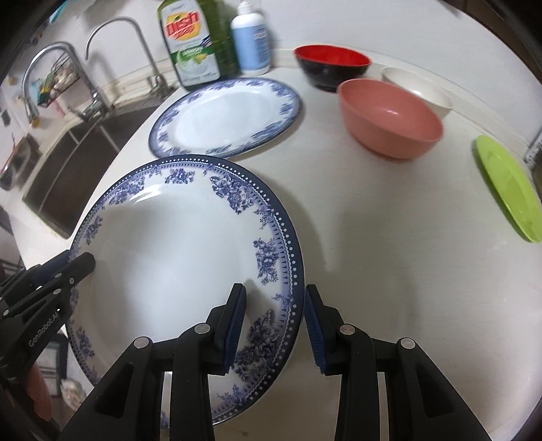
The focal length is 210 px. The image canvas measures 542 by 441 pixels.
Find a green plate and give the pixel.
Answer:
[508,190]

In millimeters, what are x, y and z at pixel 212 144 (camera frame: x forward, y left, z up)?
(219, 71, 103)

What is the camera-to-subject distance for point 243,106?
0.251m

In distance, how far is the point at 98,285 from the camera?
0.406 ft

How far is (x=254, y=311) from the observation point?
0.363ft

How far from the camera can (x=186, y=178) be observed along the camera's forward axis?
151mm

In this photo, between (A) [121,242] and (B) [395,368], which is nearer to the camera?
(B) [395,368]

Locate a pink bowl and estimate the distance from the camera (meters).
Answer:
(390,115), 0.203 meters

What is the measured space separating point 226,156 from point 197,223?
0.085m

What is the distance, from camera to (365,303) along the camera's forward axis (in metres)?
0.137

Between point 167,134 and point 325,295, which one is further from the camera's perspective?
point 167,134

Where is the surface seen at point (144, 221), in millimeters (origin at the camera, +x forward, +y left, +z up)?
(146, 105, 10)

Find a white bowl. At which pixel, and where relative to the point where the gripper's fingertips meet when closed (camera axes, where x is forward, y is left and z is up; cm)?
(417, 88), offset (9.8, -24.4, 28.4)

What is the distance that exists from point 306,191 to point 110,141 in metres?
0.656

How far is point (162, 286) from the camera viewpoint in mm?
130

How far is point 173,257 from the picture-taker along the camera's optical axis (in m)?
0.137

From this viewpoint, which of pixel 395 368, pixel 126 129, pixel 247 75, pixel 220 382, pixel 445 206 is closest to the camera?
pixel 395 368

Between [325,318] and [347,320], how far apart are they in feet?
0.216

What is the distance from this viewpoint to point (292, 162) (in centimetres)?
19.8

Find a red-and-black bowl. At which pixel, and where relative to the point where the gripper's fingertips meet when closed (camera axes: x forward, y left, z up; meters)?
(332, 64), offset (0.065, -0.074, 0.251)

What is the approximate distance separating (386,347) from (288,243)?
0.077 meters
